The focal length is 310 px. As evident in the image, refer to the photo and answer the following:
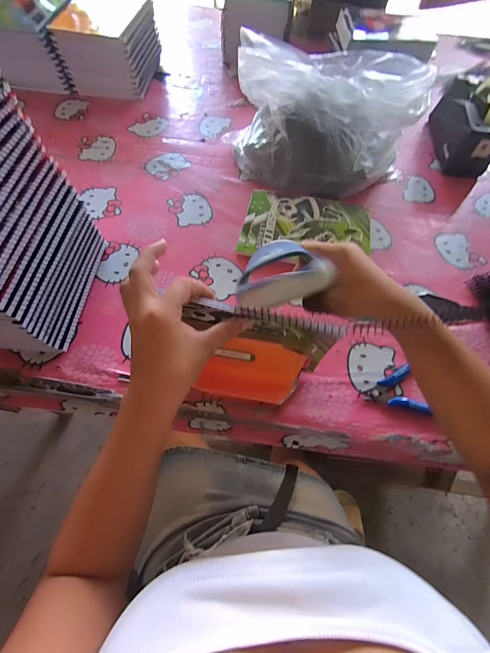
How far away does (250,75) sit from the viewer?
0.52 meters

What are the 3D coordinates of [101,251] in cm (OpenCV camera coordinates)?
(-23.0, -12.1, 49.9)

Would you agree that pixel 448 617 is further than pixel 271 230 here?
No

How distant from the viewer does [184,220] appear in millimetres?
551

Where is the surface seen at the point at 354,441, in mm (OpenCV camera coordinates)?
(137, 144, 391)

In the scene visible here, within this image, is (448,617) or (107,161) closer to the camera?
(448,617)

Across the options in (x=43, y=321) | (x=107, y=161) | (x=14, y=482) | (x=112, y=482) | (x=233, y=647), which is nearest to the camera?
(x=233, y=647)

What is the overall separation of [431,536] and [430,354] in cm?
112.0

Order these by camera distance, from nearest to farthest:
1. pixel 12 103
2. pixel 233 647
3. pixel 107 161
pixel 233 647, pixel 12 103, pixel 107 161

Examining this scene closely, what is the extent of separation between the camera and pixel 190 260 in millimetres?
510

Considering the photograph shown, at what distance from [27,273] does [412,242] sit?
580 millimetres

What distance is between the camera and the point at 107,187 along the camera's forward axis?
1.910 ft

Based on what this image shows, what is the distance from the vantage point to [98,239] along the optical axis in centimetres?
48.4

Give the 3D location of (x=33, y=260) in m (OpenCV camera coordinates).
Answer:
(-0.242, -0.075, 0.356)

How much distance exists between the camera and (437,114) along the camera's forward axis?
0.68 metres

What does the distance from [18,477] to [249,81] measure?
1465 millimetres

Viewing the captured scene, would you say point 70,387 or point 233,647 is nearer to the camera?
point 233,647

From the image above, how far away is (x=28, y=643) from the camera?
218 mm

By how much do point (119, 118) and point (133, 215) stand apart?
301mm

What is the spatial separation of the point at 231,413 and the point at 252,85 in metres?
0.54

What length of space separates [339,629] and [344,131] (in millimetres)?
610

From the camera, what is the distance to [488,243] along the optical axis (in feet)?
1.81

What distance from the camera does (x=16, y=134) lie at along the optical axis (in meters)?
0.32
